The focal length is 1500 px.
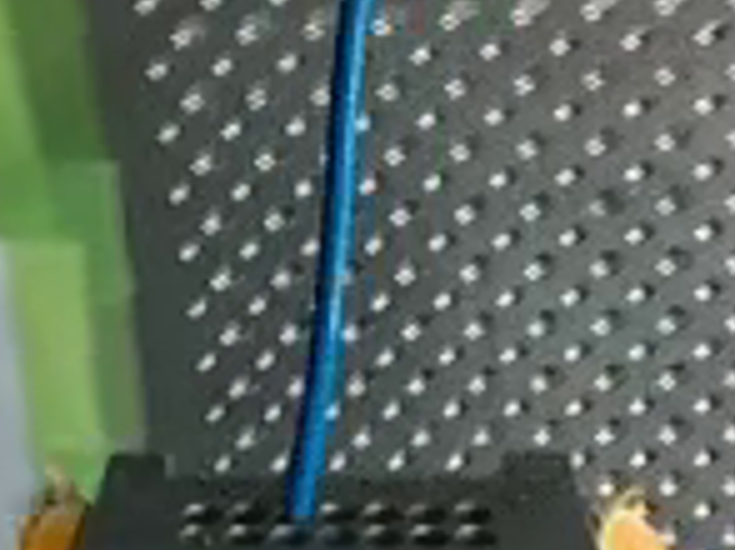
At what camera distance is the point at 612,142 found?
17.84 inches

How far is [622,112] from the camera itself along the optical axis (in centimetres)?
44.6

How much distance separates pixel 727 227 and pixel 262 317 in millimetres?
148

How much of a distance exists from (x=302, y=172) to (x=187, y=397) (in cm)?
9.2

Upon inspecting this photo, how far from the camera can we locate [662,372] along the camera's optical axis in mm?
481

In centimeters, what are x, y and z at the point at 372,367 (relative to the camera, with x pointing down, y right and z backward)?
(3.0, 0.2, -49.0)

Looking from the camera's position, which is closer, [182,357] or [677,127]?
[677,127]

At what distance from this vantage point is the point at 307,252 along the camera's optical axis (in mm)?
476

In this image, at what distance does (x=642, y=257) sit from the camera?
464 millimetres

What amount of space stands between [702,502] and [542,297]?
94mm

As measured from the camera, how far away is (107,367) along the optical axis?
501 mm

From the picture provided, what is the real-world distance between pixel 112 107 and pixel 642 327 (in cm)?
17.8

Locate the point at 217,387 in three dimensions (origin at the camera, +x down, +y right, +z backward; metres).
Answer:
(0.038, -0.050, -0.499)

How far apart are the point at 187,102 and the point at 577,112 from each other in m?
0.117

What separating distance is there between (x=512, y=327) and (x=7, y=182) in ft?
0.547

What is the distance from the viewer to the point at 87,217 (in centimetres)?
47.8

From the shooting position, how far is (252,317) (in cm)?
48.7

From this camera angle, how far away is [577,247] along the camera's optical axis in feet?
1.527

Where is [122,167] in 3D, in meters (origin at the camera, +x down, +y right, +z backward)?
(-0.033, -0.076, -0.469)
